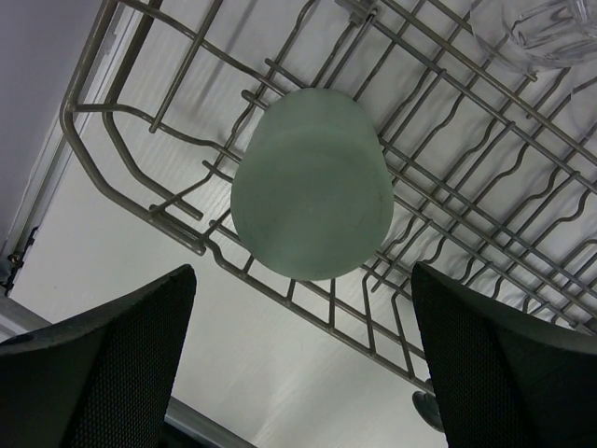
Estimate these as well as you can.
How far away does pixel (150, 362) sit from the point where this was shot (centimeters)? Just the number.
11.0
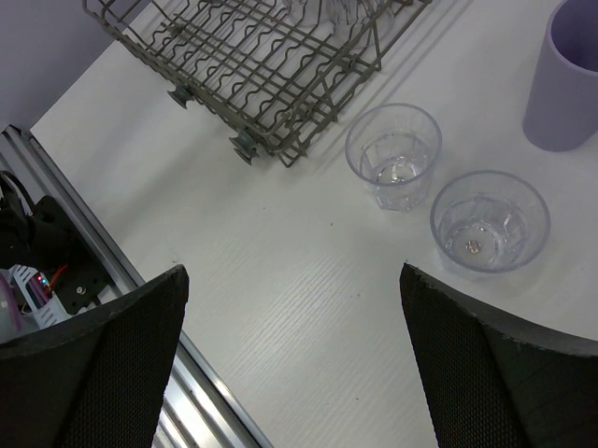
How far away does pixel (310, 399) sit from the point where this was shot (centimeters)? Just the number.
35.7
